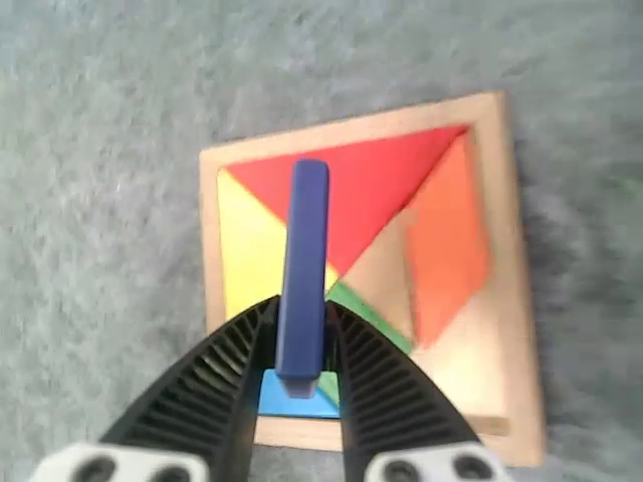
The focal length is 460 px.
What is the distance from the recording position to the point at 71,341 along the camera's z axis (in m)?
0.239

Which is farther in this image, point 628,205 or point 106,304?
point 106,304

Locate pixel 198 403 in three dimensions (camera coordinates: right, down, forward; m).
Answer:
(-0.023, 0.032, 0.088)

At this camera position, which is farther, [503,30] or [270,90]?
[270,90]

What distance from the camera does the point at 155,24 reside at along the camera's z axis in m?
0.227

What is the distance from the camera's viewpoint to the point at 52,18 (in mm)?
262

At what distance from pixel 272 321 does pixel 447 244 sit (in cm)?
7.1

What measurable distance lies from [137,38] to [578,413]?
0.248 metres

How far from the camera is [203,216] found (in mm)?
200

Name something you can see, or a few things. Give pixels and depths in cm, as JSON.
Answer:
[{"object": "square wooden tray", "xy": [518, 251], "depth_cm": 14.6}]

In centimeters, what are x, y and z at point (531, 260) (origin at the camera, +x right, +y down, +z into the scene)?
(7.1, 0.8, 15.1)

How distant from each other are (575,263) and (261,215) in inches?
4.45

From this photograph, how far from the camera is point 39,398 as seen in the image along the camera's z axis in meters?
0.249

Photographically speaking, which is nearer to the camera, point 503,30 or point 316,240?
point 316,240

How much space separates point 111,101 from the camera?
23.7 cm

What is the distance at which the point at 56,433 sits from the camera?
0.242 meters

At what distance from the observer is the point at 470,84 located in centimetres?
16.2

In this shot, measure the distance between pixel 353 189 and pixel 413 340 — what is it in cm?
5.8
